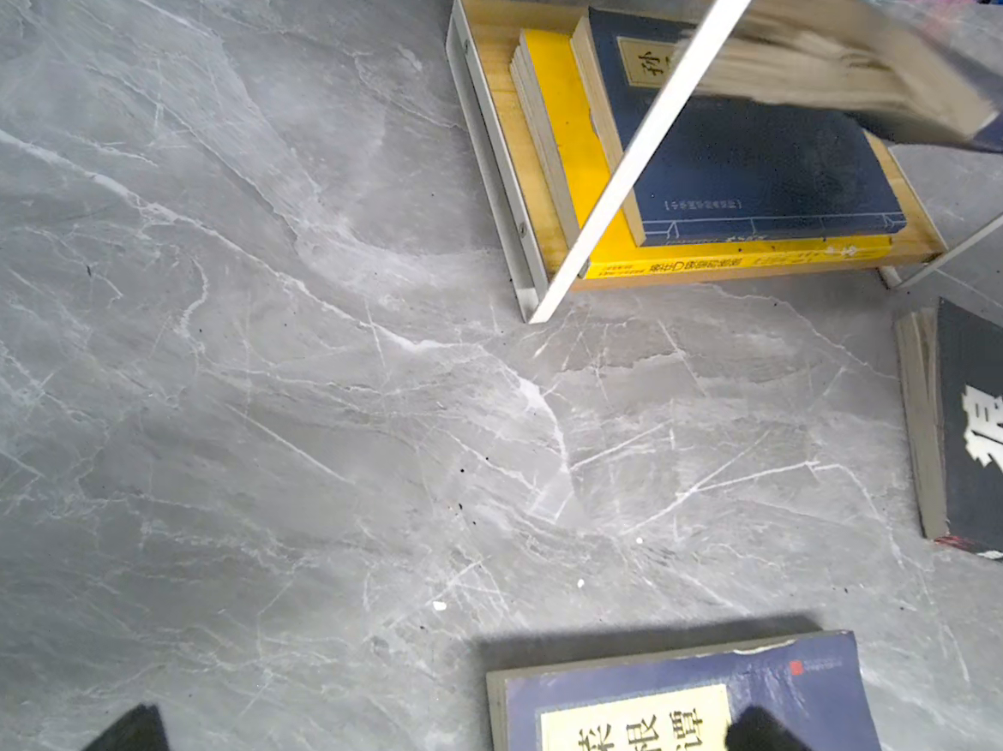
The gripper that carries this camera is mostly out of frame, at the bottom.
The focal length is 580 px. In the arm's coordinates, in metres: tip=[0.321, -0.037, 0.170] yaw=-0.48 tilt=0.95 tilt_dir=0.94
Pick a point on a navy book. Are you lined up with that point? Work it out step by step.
Navy book: at (756, 159)
Spot straight below the gripper: (376, 728)
Error right in the picture: about 0.188 m
Error up in the picture: about 0.266 m
Picture right, in the arm's axes = (cos(yaw), sin(yaw)) = (cos(-0.48), sin(-0.48)) = (0.887, -0.462)
Picture up, in the arm's axes = (-sin(yaw), cos(yaw)) = (0.462, 0.887)
Move = error right * picture right + error up * picture up = 0.188 * (0.887, -0.462) + 0.266 * (0.462, 0.887) = (0.290, 0.149) m
Goal = tip + move = (0.321, -0.037) + (0.290, 0.149) = (0.611, 0.112) m
Distance to move = sqrt(0.290^2 + 0.149^2) = 0.326 m
Lined up (within 0.02 m)? 0.326 >= 0.02, so no
